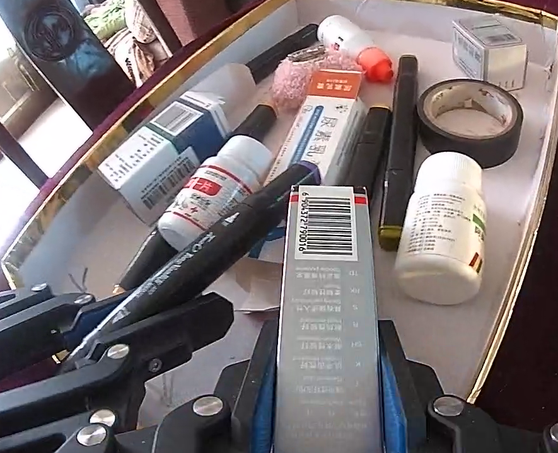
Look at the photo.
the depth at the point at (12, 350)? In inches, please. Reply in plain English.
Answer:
The distance from the camera to the point at (12, 350) is 4.4 inches.
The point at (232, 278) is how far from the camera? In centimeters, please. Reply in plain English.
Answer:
The point at (232, 278) has a depth from the camera of 17.1 centimeters.
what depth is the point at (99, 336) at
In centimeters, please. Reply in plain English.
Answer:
The point at (99, 336) appears at a camera distance of 10.9 centimeters.
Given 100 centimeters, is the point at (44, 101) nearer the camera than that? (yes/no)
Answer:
no
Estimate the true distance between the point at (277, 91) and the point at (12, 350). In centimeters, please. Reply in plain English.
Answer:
The actual distance between the point at (277, 91) and the point at (12, 350) is close to 19.7 centimeters.
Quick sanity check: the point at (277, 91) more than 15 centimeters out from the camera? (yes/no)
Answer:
yes
